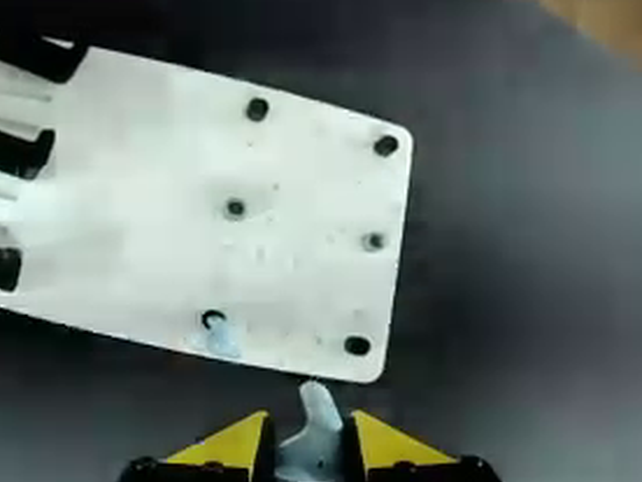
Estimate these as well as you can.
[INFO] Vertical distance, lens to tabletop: 26.5 cm.
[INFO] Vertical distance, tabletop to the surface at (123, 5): 0.0 cm.
